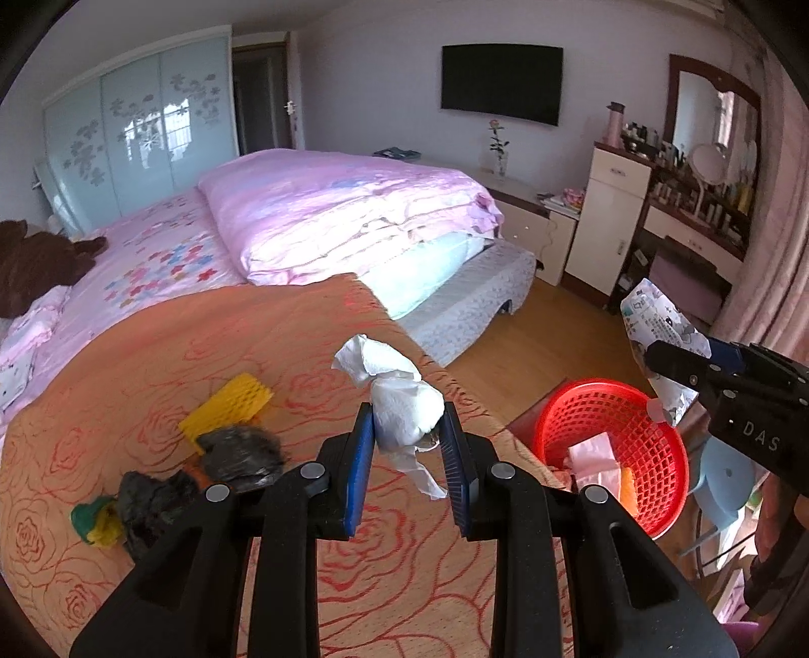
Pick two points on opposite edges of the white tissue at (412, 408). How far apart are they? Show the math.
Actual size ≈ 2.7 cm
Edge pixels: (374, 431), (440, 393)
Apparent size = √((440 - 374)² + (431 - 393)²) = 76 px
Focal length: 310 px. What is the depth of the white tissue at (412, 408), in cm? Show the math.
Depth = focal length × actual size / apparent size = 310 × 2.7 / 76 = 11.0 cm
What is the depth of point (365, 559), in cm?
15.1
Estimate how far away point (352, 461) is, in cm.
8.1
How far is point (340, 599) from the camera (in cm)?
13.0
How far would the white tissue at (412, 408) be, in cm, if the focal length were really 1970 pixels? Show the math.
Depth = focal length × actual size / apparent size = 1970 × 2.7 / 76 = 70.0 cm
